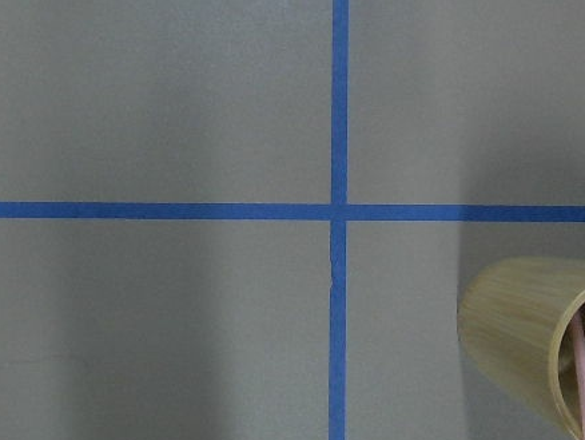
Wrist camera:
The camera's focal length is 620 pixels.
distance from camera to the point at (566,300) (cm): 26.2
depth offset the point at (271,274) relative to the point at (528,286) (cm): 7.4
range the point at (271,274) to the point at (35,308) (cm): 14.7
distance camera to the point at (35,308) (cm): 37.7
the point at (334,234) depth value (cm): 38.2
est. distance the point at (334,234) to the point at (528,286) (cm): 11.8
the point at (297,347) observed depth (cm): 38.1
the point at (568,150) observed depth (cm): 38.5
